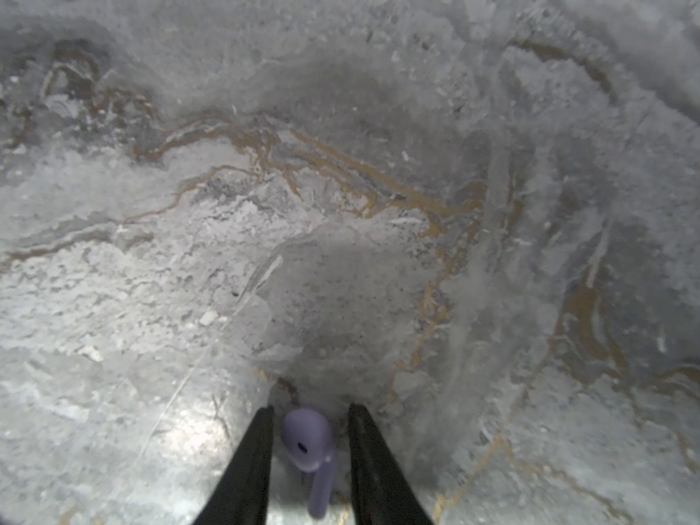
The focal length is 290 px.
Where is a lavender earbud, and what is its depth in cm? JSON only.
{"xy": [307, 430], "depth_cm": 9.3}
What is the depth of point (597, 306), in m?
0.10
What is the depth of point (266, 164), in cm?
9.8
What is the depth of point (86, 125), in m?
0.10
